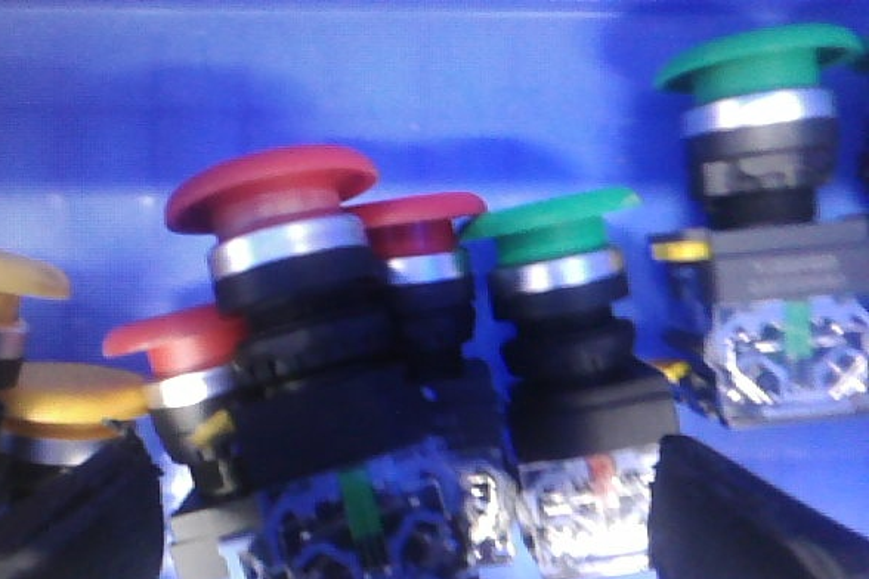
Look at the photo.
Looking at a see-through print of this image from behind, is the red button at pixel (194,338) to the left or right of the yellow round domed push-button cap at pixel (59,399)? Format: JSON
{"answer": "left"}

To move the red button at pixel (194,338) toward the frame edge it is already nearest, should the wrist yaw right or left? Format: JSON
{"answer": "right"}

Would shifting the gripper slightly rightward, as seen by the camera, bring it nearer to the yellow round domed push-button cap at pixel (59,399)? Format: JSON
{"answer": "no"}

